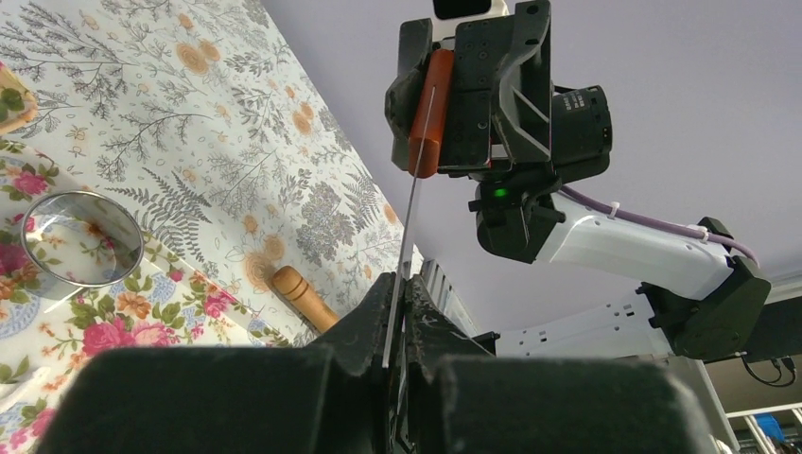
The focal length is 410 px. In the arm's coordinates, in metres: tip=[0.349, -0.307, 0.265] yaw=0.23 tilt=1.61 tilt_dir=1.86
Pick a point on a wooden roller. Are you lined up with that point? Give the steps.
Wooden roller: pixel (290, 284)
Spot straight below the gripper: (67, 420)
Gap right in the picture ≈ 0.127 m
Gap up in the picture ≈ 0.174 m
Picture right, in the arm's axes = (cos(yaw), sin(yaw)) = (cos(0.23), sin(0.23)) = (0.974, 0.228)
Picture up, in the arm's axes = (-sin(yaw), cos(yaw)) = (-0.228, 0.974)
Move = gap right · picture right + gap up · picture up = 0.127 · (0.974, 0.228) + 0.174 · (-0.228, 0.974) = (0.084, 0.198) m
Target = tip + move = (0.349, -0.307) + (0.084, 0.198) = (0.433, -0.109) m
Length of the move = √(0.084² + 0.198²) = 0.215 m
Lined up (within 0.02 m)? 0.215 ≥ 0.02, so no
